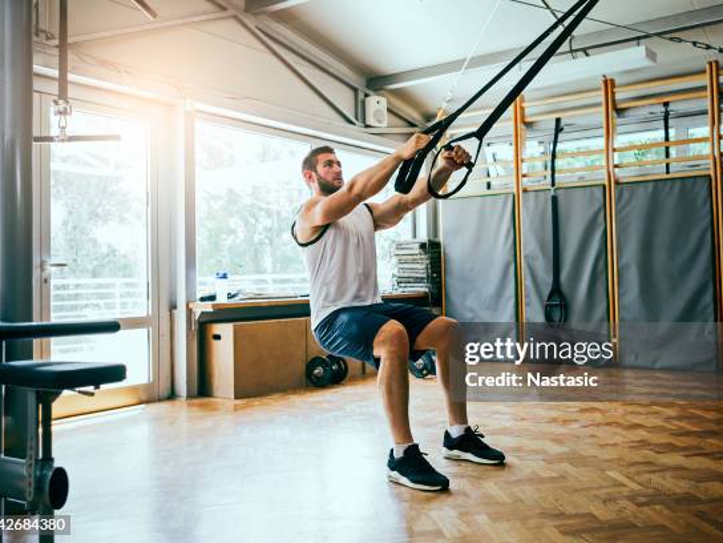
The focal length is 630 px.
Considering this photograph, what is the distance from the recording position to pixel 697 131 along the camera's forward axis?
6154 millimetres

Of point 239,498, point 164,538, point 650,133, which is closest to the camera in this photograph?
point 164,538

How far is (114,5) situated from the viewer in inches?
166

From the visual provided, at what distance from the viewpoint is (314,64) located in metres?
5.92

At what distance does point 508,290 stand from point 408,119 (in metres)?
2.48

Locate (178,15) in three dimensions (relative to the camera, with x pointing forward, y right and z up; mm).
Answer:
(4552, -1315, 1843)

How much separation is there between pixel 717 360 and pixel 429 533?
4189 millimetres

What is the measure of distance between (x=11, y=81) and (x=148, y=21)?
2.42m

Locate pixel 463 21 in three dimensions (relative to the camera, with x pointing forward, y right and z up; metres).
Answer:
(5.56, 0.91, 2.22)

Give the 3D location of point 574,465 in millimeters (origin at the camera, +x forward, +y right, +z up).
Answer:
(2723, 934, -846)

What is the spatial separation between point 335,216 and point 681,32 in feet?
15.2

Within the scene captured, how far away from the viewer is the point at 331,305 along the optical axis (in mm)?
2764

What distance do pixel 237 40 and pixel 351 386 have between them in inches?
116

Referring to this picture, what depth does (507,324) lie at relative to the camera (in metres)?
6.08

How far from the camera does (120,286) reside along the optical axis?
4.55m

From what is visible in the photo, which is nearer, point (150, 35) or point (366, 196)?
point (366, 196)

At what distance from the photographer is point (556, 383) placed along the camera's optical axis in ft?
16.4

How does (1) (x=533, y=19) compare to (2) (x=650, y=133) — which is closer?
(1) (x=533, y=19)

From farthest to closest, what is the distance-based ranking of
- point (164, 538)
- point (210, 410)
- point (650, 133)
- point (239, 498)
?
point (650, 133), point (210, 410), point (239, 498), point (164, 538)

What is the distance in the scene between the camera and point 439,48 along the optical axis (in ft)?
19.9

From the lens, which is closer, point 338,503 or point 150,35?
point 338,503

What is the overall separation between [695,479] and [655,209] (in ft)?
11.3

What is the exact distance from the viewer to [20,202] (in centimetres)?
226
